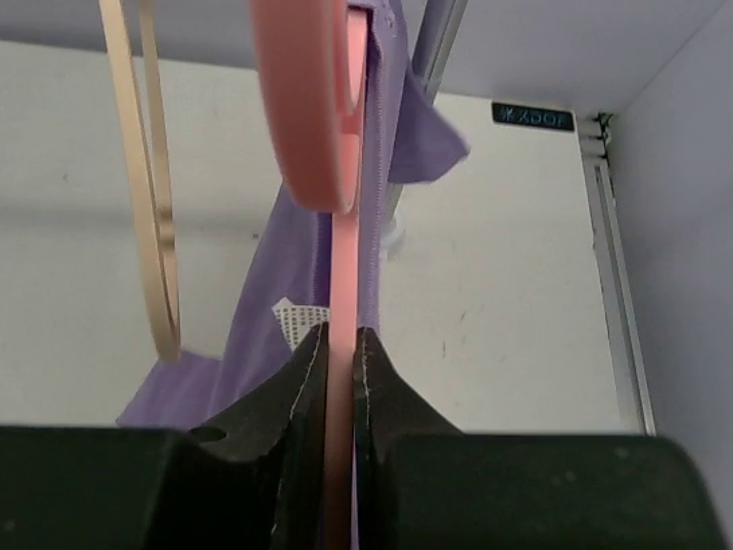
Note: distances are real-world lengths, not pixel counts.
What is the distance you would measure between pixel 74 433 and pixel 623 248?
71.2 cm

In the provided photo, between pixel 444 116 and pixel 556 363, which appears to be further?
pixel 444 116

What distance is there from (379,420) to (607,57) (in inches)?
25.81

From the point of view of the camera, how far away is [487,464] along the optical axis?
34 millimetres

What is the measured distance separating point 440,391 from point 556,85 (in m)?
0.410

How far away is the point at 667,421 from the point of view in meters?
0.573

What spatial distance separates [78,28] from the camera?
1.940 ft

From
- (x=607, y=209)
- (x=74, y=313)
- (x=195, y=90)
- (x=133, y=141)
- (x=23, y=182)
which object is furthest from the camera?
(x=607, y=209)

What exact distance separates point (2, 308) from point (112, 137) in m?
0.210

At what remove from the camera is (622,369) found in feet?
1.896

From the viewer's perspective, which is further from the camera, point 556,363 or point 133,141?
point 556,363

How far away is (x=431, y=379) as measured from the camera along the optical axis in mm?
531

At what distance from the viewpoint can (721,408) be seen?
0.506 m

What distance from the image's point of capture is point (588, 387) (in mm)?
554

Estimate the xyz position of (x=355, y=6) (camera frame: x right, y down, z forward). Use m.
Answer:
(-0.003, -0.082, 0.161)

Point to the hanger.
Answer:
(305, 84)

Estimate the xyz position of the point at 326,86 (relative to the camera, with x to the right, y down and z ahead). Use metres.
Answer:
(-0.006, -0.030, 0.083)

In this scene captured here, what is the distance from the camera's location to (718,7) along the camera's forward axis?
1.766 feet
